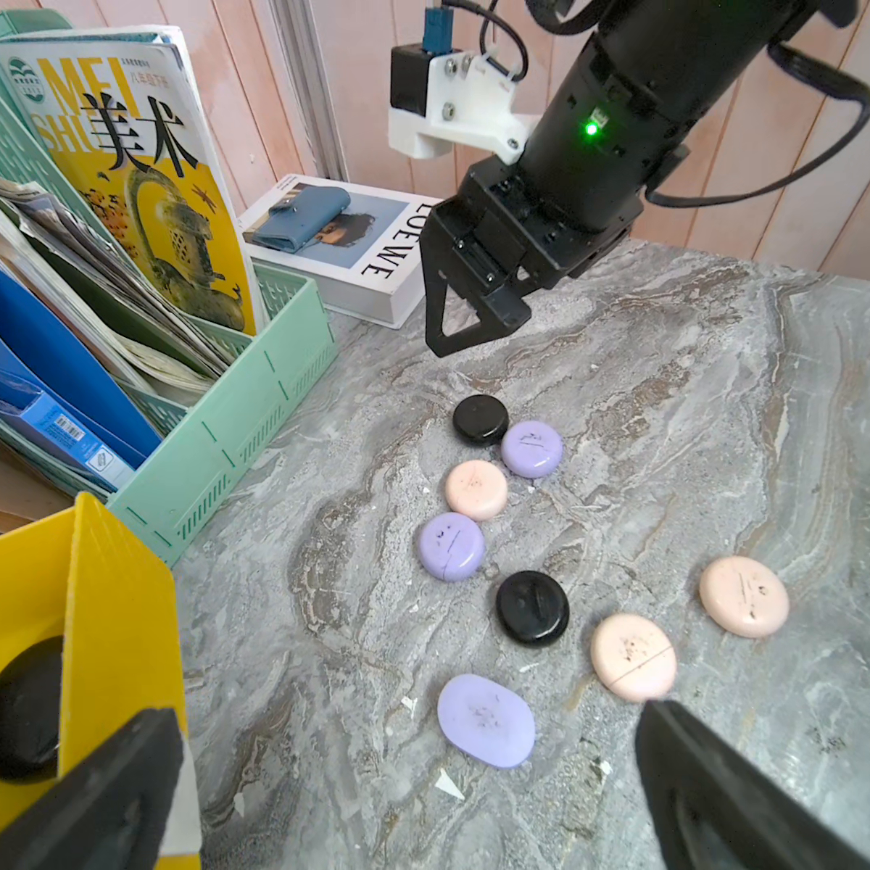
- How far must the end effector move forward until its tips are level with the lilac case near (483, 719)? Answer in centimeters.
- Along the gripper's pointing direction, the lilac case near (483, 719) lies ahead of the fingertips by 12.6 centimetres.
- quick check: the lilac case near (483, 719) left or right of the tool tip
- To bring the tool in line with the lilac case near (483, 719), nudge it right.
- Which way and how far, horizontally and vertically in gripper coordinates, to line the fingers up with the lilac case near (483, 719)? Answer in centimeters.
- The alignment correction needed for the lilac case near (483, 719) in the gripper frame is 4.5 centimetres to the right and 17.8 centimetres down.
